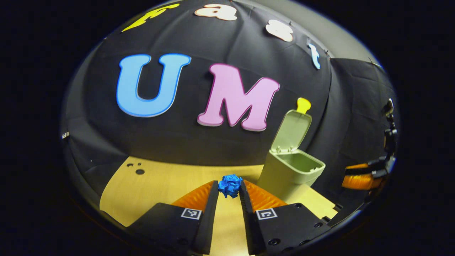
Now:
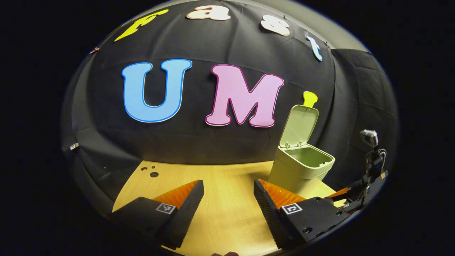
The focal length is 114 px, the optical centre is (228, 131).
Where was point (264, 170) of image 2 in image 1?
[253, 173]
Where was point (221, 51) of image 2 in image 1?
[222, 50]
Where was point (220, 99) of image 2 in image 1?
[215, 98]
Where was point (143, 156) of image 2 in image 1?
[130, 152]
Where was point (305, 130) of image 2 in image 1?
[296, 136]
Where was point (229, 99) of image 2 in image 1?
[224, 99]
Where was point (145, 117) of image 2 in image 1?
[136, 111]
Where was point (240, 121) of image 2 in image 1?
[232, 123]
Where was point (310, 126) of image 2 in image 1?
[302, 132]
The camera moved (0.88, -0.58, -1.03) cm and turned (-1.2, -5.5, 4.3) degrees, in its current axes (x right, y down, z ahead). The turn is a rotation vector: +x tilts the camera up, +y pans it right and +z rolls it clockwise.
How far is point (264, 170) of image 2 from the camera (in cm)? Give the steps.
In image 1: (253, 173)
Lens distortion: too large to triangulate
Depth ≈ 64.5 cm
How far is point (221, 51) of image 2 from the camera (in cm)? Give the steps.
In image 1: (222, 50)
Lens distortion: too large to triangulate
Depth ≈ 36.6 cm
